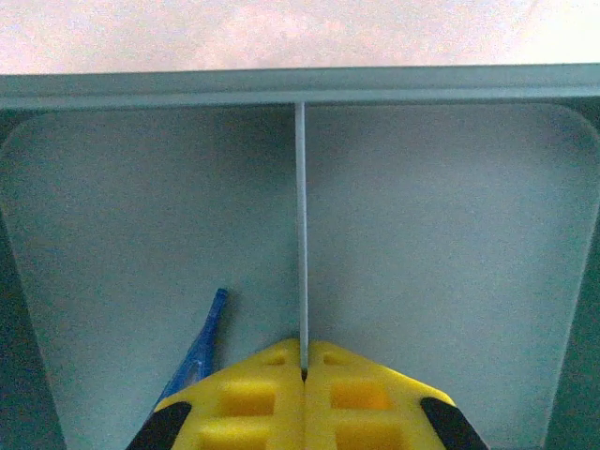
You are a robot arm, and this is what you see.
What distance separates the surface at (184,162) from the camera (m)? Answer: 0.094
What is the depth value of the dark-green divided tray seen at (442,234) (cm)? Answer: 9.9
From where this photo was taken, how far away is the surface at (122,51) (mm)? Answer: 98
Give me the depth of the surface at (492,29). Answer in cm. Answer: 10.1
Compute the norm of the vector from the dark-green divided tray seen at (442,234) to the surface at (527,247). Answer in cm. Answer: 2.5
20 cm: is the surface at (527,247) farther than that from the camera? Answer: no
